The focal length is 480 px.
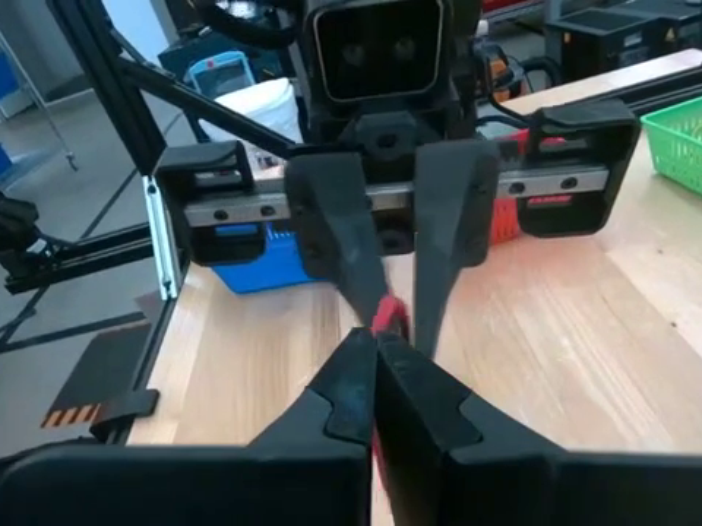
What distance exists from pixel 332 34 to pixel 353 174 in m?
0.051

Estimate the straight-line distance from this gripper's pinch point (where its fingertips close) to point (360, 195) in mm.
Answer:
77

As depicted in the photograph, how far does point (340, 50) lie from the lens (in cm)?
17.7

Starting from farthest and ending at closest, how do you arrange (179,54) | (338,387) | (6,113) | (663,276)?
(6,113) → (179,54) → (663,276) → (338,387)

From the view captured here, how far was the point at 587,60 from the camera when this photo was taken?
6.558 feet

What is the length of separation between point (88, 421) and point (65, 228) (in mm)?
1809

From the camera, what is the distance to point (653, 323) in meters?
0.340

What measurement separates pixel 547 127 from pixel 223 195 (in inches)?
5.12

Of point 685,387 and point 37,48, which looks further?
point 37,48

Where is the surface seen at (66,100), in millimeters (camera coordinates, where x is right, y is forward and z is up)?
(-3271, 5274, 1873)

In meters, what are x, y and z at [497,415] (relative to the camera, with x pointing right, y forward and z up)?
(0.021, 0.068, -0.022)

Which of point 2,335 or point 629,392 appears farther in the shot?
point 2,335

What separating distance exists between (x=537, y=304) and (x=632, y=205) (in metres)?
0.160

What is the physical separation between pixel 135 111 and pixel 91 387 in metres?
1.524

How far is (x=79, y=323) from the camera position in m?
2.091

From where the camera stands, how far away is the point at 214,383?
1.320 ft

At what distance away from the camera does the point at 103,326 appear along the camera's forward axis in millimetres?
2029

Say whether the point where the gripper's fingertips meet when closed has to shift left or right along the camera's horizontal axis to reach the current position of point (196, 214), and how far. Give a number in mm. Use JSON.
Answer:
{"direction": "left", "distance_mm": 71}

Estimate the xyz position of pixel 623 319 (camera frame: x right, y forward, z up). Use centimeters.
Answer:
(19.7, 35.0, -4.1)

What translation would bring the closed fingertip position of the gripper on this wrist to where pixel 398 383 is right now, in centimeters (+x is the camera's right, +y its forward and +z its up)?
(0.2, -2.9, -0.1)

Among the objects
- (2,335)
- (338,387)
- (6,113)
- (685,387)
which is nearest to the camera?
(338,387)

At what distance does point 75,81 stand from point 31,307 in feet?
12.553

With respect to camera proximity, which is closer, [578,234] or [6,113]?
[578,234]

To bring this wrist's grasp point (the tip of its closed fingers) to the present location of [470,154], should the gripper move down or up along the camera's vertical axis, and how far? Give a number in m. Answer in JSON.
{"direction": "up", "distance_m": 0.058}

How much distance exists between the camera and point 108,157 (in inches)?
154.91

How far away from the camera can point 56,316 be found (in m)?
2.208

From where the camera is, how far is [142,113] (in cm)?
52.0
